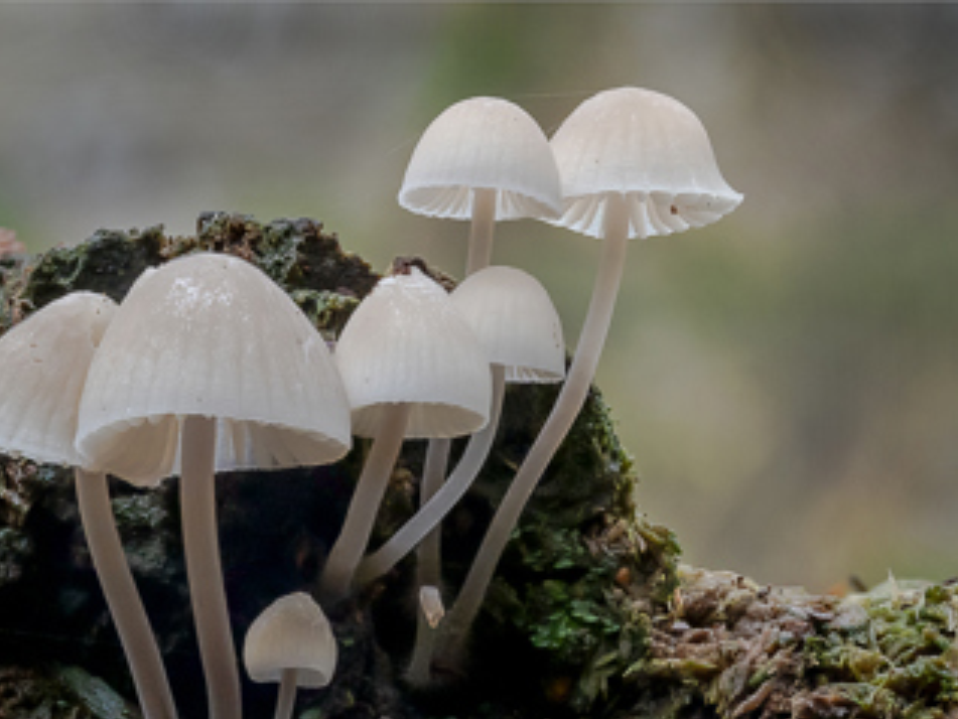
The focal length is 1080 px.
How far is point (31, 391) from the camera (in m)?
0.094
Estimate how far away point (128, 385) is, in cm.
8.8
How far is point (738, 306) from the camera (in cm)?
14.2
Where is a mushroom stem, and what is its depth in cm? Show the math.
Position in the image: (551, 427)
Opposite edges: (448, 657), (624, 203)
Span in the image = √((624 - 448)² + (657 - 203)²) = 487 px
Physical span ≈ 5.7 cm
Distance = focal length · physical span / span in the image = 1080 · 5.7 / 487 = 12.6 cm
